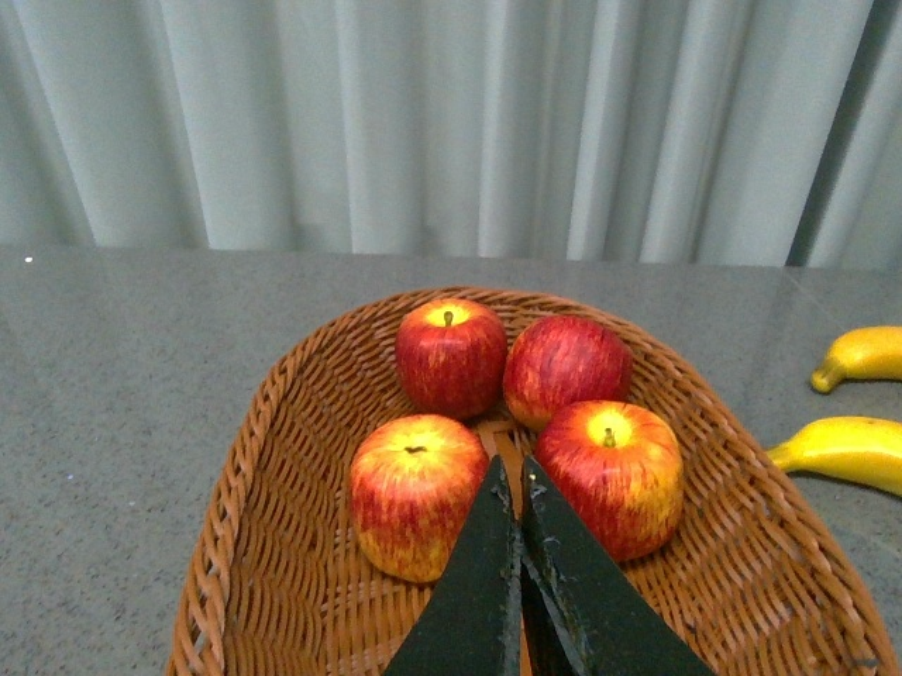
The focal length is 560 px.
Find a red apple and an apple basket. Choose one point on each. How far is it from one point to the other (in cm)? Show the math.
Red apple: at (568, 359), depth ≈ 29.3 cm
Apple basket: at (753, 583), depth ≈ 22.4 cm
Gap across the image ≈ 10.7 cm
Depth gap = 29.3 - 22.4 = 6.9 cm
Distance = √(gap across the image² + depth gap²) = √(10.7² + 6.9²) = 12.7 cm
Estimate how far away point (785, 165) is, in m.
0.570
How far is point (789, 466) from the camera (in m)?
0.326
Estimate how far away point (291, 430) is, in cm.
29.5
